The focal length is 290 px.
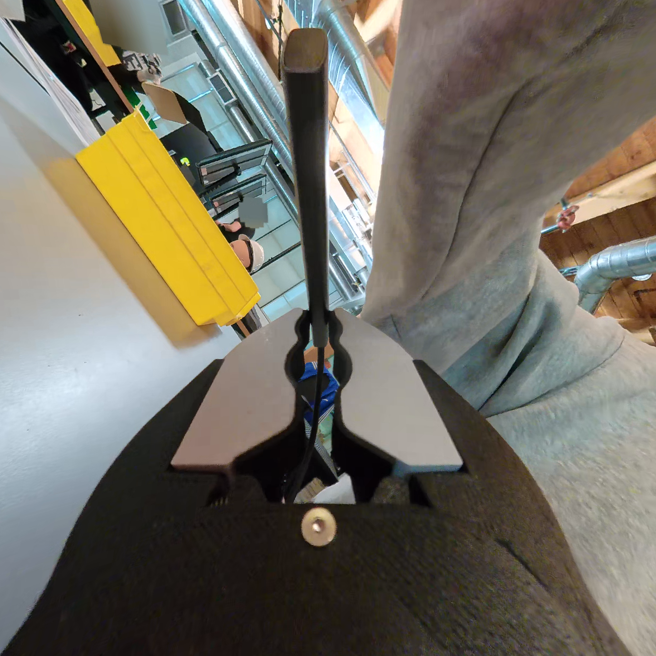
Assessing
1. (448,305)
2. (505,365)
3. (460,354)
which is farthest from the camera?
(505,365)

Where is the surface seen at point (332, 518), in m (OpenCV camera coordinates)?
(0.001, 0.034, 0.051)

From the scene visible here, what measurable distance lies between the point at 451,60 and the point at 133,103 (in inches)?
123.72

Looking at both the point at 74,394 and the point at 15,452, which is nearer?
the point at 15,452

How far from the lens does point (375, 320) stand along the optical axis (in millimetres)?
186

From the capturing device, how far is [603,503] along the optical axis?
7.65 inches

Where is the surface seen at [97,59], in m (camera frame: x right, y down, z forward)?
(-1.318, -1.531, 1.654)

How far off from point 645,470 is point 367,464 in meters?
0.260

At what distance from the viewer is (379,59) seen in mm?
3208

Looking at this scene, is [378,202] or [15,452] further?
[378,202]

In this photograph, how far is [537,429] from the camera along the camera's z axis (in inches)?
9.68

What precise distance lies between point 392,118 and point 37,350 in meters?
0.180

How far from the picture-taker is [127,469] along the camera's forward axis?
6.2 cm

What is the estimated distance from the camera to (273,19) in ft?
14.032

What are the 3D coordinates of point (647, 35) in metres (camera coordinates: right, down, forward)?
(0.083, -0.075, 0.077)

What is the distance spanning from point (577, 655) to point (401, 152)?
0.139 m

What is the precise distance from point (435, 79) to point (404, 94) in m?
0.014

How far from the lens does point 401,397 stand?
0.080 m

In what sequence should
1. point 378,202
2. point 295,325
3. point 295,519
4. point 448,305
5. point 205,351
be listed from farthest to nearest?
point 205,351, point 448,305, point 378,202, point 295,325, point 295,519

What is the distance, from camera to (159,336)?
257 mm

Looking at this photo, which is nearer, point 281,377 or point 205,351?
point 281,377

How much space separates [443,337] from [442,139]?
114 millimetres

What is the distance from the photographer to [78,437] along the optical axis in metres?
0.115
